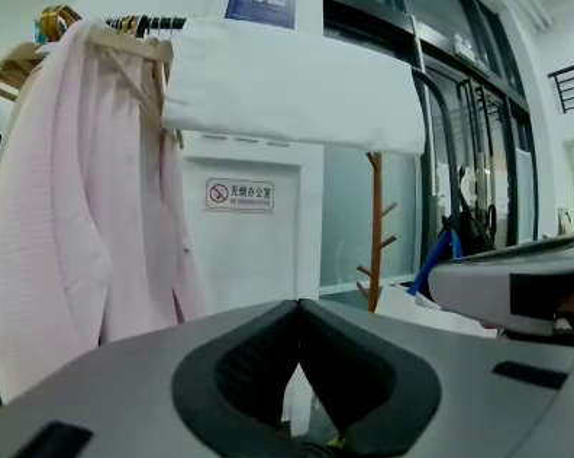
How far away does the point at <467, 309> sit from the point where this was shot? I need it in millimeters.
I'd estimate 97mm.
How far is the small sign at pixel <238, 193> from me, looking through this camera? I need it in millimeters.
Depth: 782mm.
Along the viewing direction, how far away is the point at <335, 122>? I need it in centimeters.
Depth: 37.2cm.
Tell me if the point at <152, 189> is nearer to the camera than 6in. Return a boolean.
False
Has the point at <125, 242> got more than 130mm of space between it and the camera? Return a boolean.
True
